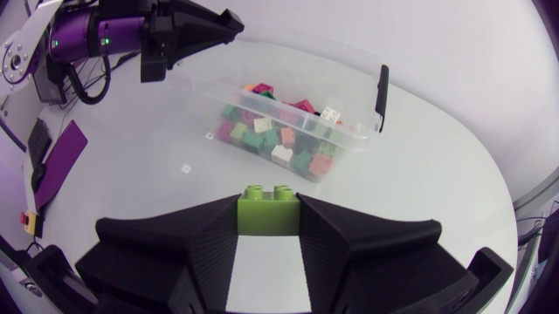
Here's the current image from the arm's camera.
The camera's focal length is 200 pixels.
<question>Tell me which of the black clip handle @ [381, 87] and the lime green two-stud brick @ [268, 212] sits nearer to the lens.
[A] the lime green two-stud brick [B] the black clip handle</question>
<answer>[A] the lime green two-stud brick</answer>
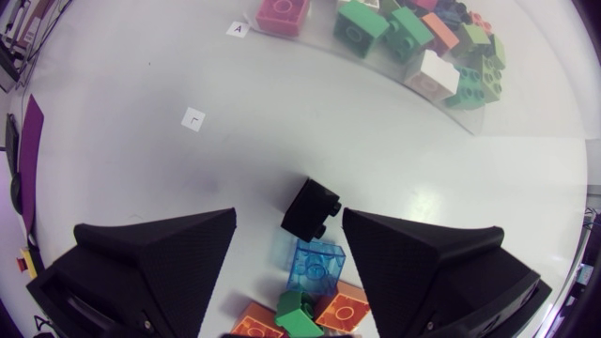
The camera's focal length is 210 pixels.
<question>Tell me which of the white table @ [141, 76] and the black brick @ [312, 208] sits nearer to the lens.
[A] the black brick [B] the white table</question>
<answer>[A] the black brick</answer>
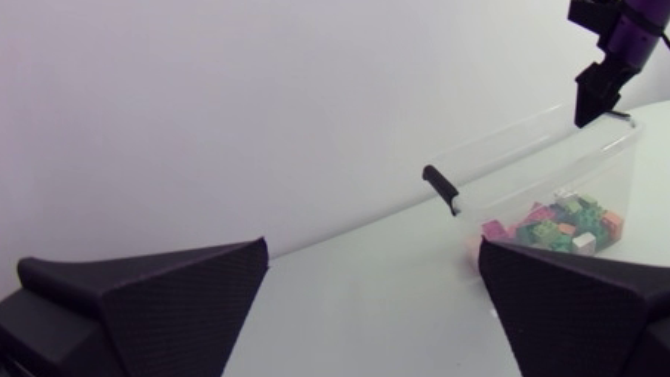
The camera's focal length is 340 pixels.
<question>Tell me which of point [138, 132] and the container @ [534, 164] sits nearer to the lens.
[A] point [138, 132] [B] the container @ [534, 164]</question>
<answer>[B] the container @ [534, 164]</answer>
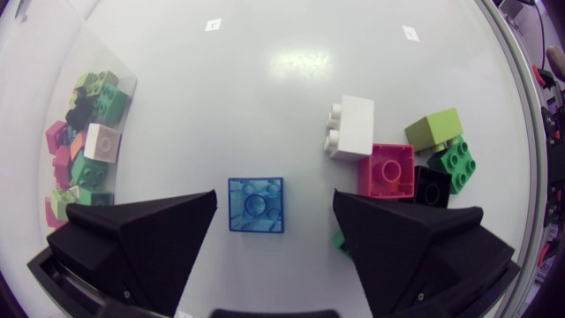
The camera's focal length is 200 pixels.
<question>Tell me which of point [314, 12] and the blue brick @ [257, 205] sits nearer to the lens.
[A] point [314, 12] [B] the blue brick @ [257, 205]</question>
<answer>[B] the blue brick @ [257, 205]</answer>
